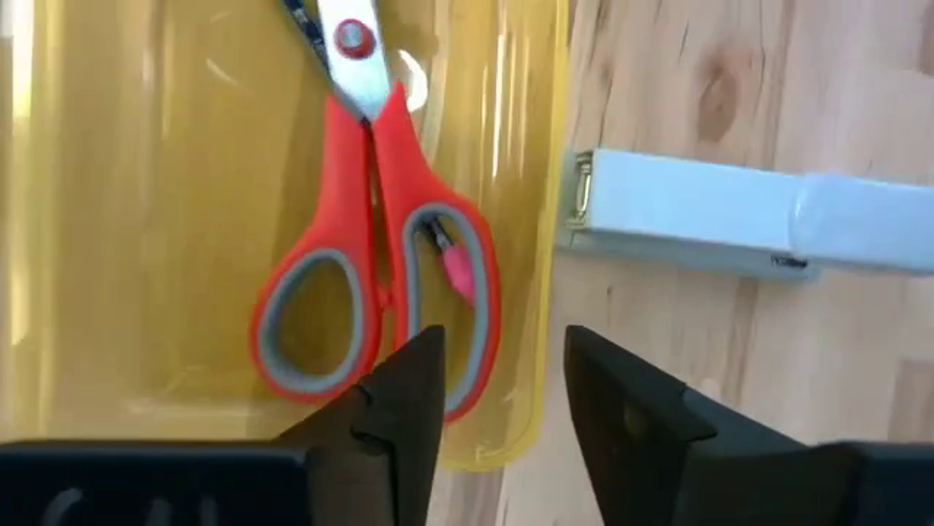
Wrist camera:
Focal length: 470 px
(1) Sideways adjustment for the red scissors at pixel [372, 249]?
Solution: Left 3.8cm.
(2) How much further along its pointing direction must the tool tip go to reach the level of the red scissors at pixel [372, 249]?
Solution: About 3.4cm.
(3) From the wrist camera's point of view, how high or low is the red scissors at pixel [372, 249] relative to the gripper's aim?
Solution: Up 1.3cm.
